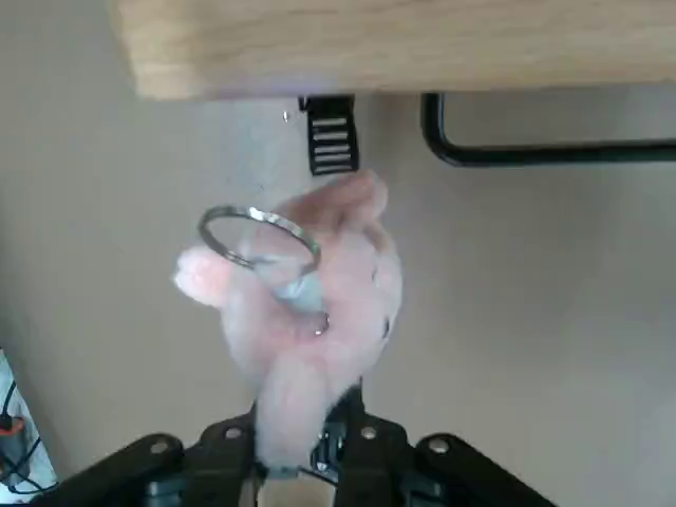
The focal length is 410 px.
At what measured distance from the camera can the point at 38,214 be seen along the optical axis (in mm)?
424

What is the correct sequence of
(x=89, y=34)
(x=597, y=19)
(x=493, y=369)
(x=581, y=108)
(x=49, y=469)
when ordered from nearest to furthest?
(x=597, y=19)
(x=89, y=34)
(x=581, y=108)
(x=493, y=369)
(x=49, y=469)

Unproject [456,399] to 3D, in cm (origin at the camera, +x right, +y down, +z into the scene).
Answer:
(15.0, 18.5, 52.9)

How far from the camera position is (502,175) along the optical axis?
41.7cm

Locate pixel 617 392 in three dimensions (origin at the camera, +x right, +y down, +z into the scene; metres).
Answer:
(0.361, 0.176, 0.529)

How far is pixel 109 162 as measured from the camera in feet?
1.33

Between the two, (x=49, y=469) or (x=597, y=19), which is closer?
(x=597, y=19)

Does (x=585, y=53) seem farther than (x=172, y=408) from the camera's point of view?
No

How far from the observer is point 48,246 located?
43.8 centimetres

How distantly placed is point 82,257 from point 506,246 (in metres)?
0.46

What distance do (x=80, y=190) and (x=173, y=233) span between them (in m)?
0.10

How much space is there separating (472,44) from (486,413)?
1.805 ft

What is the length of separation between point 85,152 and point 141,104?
0.255 feet

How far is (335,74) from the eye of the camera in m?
0.08

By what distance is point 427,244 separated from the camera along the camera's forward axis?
0.45 metres

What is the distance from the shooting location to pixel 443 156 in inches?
6.28

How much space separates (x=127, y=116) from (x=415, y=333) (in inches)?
15.10

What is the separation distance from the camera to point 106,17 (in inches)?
14.03

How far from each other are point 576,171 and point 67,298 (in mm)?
573

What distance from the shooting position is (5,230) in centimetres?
43.0

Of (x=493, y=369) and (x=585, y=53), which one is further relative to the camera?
(x=493, y=369)

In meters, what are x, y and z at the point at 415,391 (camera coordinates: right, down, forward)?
(0.095, 0.171, 0.522)

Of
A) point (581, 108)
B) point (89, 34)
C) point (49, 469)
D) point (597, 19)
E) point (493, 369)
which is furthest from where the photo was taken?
point (49, 469)
